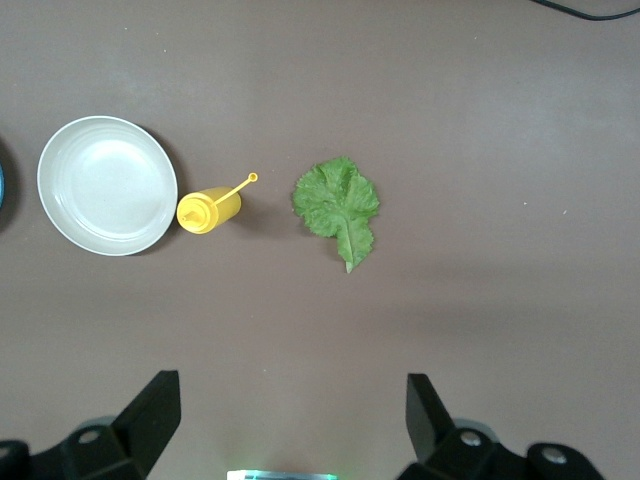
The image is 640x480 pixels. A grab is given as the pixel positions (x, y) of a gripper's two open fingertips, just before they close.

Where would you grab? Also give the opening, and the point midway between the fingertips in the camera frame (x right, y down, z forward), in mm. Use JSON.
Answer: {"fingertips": [[193, 183], [218, 236]], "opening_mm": 68, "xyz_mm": [-138, -37, 458]}

